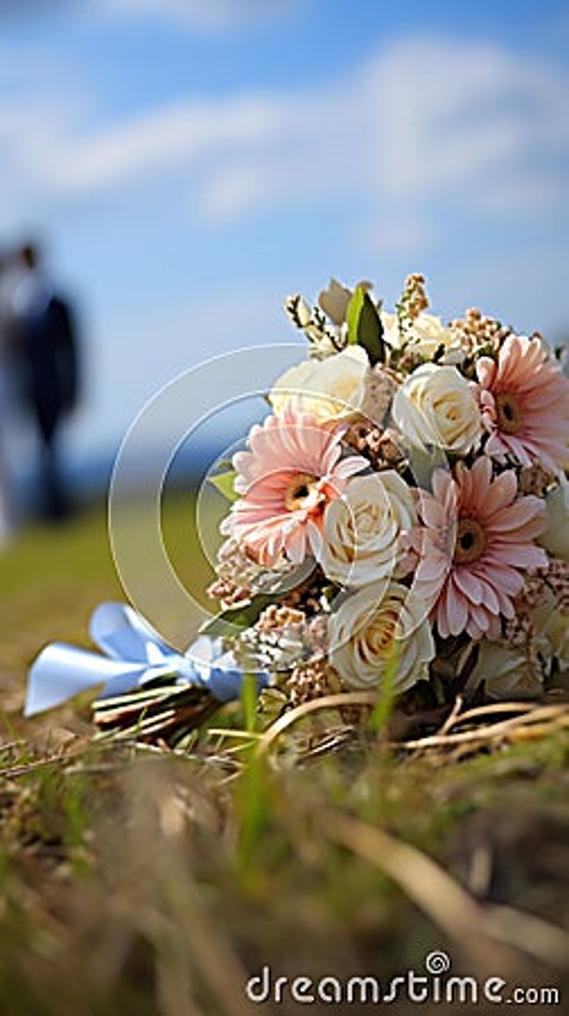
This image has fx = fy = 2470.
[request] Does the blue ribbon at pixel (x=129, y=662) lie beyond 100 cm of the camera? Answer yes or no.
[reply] Yes
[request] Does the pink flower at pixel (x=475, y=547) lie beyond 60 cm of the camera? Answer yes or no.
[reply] Yes
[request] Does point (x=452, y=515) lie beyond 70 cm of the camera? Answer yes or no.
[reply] Yes
